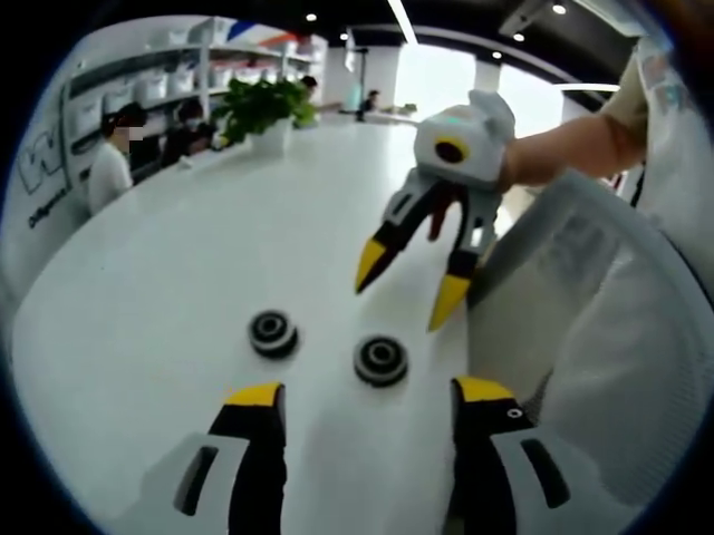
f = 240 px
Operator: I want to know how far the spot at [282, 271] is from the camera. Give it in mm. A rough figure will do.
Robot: 266 millimetres.
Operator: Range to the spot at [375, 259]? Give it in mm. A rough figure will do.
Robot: 206 millimetres.
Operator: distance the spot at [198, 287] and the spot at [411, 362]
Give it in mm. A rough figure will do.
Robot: 252 millimetres.
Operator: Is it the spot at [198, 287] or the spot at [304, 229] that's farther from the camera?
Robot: The spot at [304, 229].
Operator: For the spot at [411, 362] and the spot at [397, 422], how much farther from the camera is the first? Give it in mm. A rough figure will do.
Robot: 40 millimetres.
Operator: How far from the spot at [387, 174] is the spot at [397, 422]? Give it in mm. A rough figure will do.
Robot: 548 millimetres.
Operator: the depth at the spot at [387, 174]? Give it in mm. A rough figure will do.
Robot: 560 millimetres.
